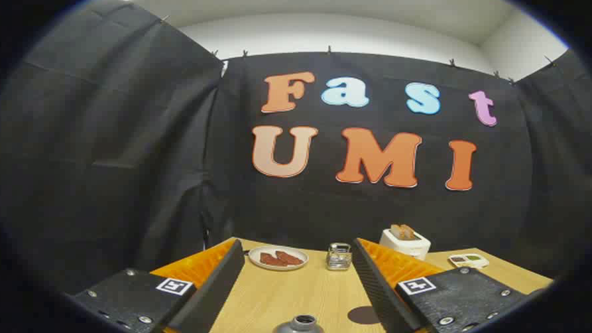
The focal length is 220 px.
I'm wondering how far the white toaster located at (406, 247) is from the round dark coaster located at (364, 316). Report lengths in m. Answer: About 0.324 m.
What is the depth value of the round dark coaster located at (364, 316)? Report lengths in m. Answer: 0.387 m from the camera.
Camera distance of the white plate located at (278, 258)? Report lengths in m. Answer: 0.768 m.
